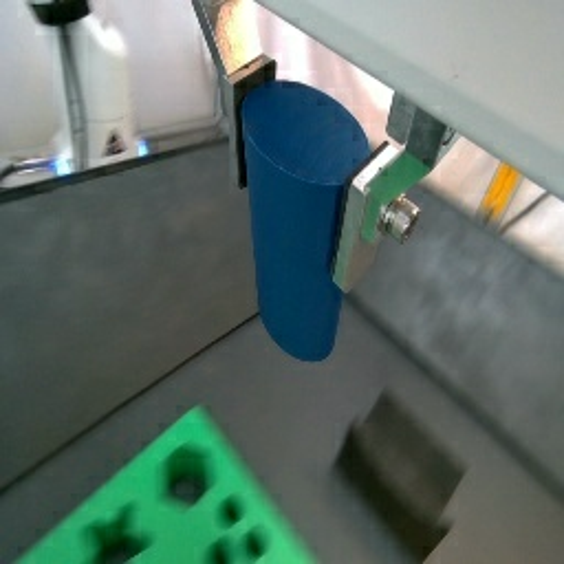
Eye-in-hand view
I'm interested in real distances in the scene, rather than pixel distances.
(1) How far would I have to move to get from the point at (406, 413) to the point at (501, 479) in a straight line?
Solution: My estimate is 0.149 m.
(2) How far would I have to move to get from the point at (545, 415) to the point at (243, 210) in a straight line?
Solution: My estimate is 0.496 m.
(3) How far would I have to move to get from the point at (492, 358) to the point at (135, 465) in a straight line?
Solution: My estimate is 0.508 m.
